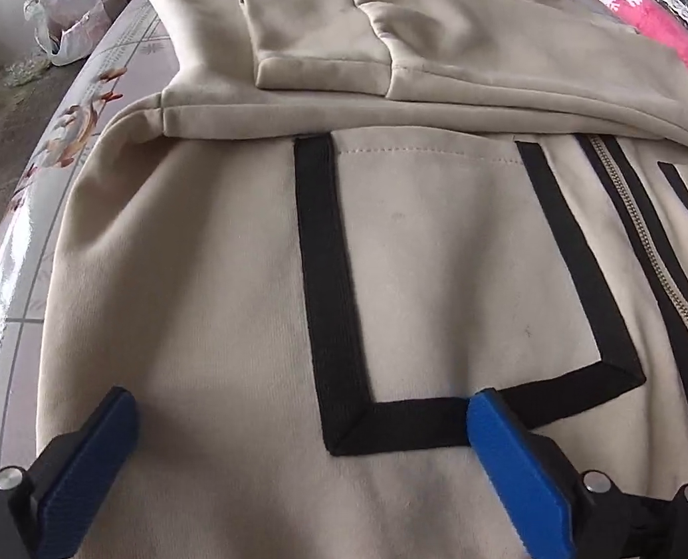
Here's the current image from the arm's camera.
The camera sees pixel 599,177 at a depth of eighteen centimetres.
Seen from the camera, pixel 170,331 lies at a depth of eleven centimetres.
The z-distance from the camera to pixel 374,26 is nineteen centimetres.
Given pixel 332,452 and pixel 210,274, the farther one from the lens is pixel 210,274.
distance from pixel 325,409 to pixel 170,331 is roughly five centimetres
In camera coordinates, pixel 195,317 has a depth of twelve centimetres.
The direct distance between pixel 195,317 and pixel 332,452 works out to six centimetres.
